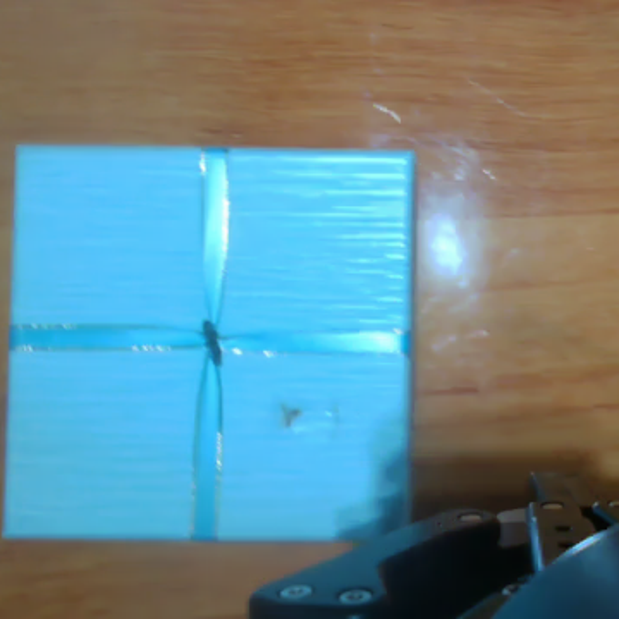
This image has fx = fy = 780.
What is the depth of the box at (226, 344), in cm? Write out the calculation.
Actual size ~ 14.9 cm
Opposite edges: (10, 341), (409, 347)
Size in pixels = sqrt((409 - 10)**2 + (347 - 341)**2) = 399 px
Depth = focal length * actual size / size in pixels = 780 * 14.9 / 399 = 29.1 cm
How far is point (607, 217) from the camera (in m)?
0.374
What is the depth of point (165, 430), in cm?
29.1
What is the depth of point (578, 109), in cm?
37.5
